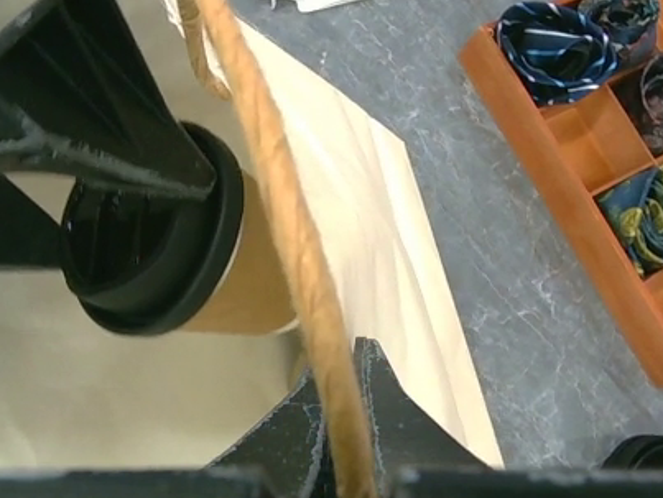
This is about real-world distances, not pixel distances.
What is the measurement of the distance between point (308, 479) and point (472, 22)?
60.5cm

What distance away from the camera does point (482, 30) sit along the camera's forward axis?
1.792ft

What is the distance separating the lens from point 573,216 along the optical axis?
1.787ft

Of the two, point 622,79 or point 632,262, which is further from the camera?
point 622,79

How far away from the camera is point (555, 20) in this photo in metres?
0.542

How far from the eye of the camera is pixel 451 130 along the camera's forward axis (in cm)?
56.7

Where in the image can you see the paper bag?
(387, 235)

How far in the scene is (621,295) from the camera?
533mm

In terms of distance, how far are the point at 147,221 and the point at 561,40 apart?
0.427 m

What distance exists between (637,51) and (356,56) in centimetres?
24.5

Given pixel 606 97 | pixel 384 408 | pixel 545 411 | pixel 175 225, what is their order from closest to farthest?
1. pixel 384 408
2. pixel 175 225
3. pixel 545 411
4. pixel 606 97

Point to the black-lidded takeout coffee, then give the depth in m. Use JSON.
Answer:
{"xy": [255, 290], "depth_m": 0.260}

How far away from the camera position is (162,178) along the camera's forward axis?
0.693ft

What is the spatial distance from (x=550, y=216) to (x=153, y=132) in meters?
0.434

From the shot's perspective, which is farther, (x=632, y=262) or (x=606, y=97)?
(x=606, y=97)

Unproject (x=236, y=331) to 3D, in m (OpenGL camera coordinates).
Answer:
(-0.040, -0.035, -0.274)

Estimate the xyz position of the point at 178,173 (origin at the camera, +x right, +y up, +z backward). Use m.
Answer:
(-0.051, 0.025, -0.219)

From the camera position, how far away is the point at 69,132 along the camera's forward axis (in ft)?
0.593

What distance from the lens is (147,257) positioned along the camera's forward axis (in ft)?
0.772
